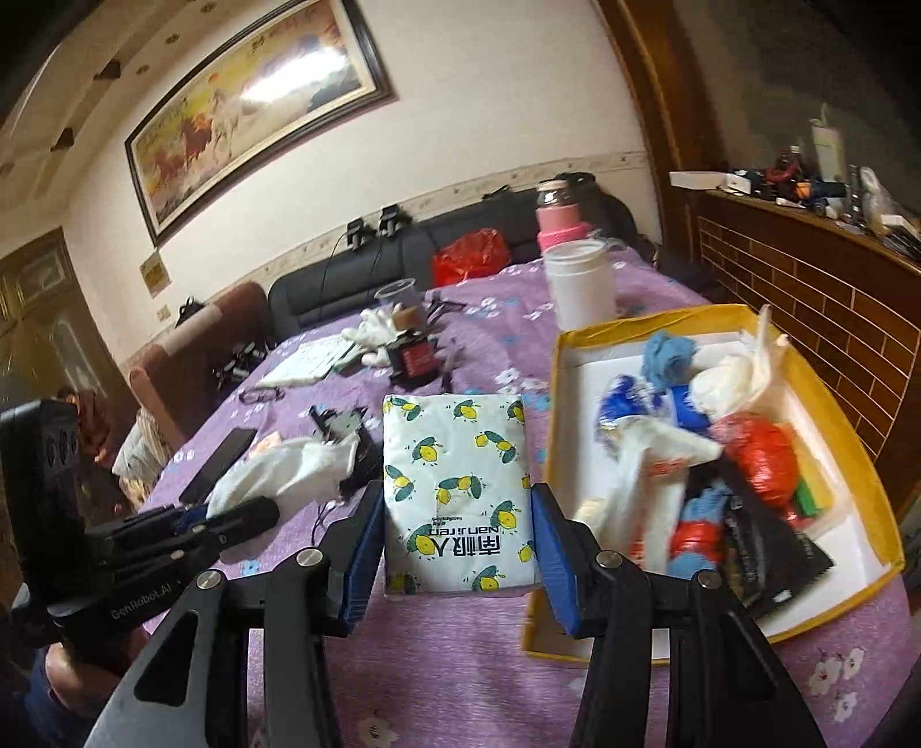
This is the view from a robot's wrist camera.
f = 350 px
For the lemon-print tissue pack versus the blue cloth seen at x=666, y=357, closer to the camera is the lemon-print tissue pack.
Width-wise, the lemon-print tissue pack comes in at 0.049 metres.
